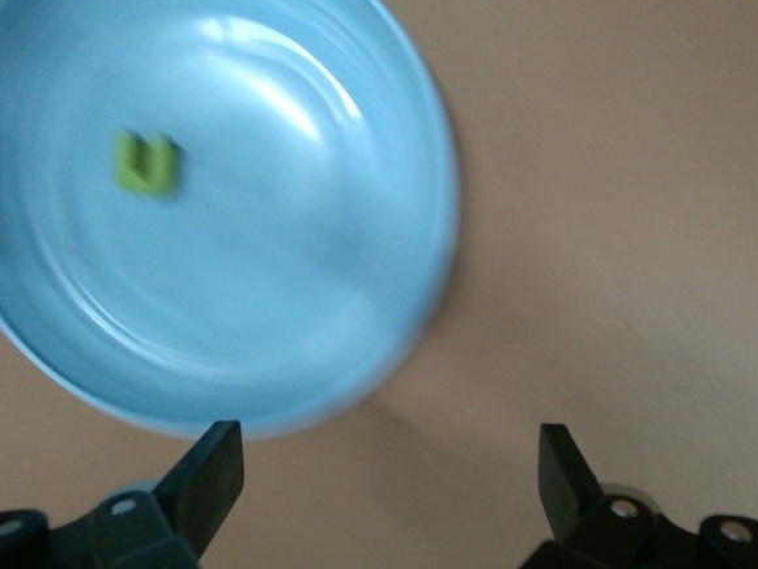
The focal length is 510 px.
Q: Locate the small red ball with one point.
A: Not in view
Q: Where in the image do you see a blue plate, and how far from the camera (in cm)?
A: 392,98, 19.5 cm
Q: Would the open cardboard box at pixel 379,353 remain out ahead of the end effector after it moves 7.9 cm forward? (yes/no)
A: Not in frame
